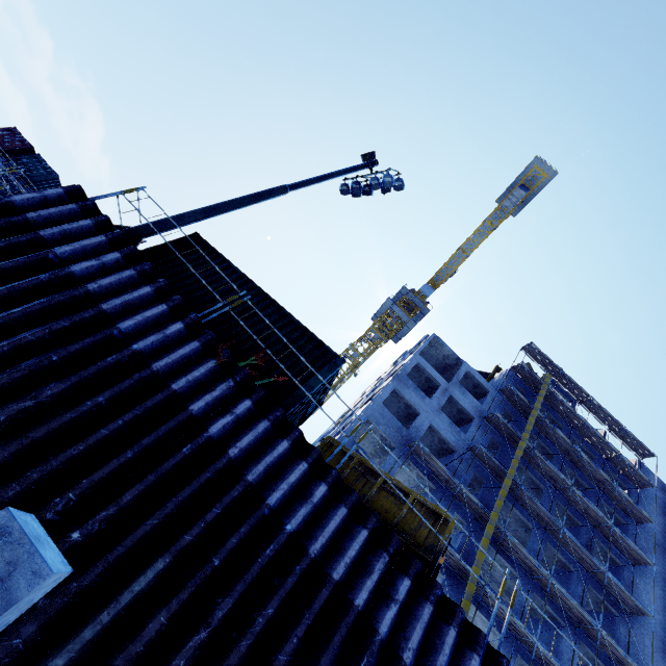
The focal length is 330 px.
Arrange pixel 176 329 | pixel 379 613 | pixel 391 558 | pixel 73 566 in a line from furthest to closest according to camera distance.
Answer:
pixel 176 329, pixel 391 558, pixel 379 613, pixel 73 566

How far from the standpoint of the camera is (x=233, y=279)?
938 cm

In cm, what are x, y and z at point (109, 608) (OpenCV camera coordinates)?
(-273, 336, 407)

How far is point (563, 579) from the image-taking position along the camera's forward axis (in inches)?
1016

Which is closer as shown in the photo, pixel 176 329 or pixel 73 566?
pixel 73 566

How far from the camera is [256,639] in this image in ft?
14.6

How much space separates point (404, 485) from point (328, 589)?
3442 mm

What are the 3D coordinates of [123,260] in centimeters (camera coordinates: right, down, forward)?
(-423, -146, 671)

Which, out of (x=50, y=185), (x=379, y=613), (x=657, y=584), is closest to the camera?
(x=379, y=613)

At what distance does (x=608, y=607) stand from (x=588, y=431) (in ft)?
45.4

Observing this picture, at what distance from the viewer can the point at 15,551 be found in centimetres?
236

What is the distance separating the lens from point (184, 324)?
6406 mm

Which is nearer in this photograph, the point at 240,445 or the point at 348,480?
the point at 240,445

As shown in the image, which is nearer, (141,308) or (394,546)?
(394,546)

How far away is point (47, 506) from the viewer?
14.2 feet

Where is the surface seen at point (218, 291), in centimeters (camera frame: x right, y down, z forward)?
(-309, -110, 894)

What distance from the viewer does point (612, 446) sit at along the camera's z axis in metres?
31.4

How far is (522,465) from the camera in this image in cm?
2844

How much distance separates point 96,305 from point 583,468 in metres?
38.3

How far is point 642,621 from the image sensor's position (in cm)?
2481

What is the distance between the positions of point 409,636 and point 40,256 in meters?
8.92

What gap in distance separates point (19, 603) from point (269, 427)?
385 cm

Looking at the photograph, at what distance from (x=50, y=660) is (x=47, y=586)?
7.49 feet
